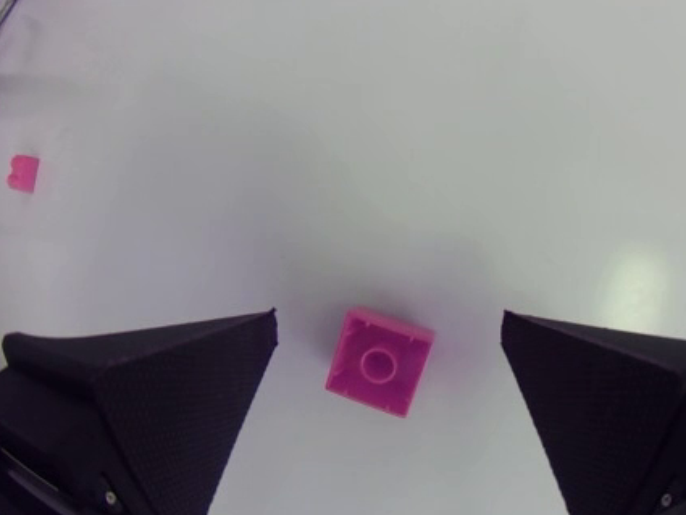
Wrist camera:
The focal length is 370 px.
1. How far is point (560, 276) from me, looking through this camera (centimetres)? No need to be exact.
13
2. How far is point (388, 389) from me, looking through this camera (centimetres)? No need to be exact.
13
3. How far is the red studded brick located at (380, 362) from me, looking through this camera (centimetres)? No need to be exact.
14
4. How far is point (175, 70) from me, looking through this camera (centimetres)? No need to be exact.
19
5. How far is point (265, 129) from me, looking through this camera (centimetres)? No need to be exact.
17
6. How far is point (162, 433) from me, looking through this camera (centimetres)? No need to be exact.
6
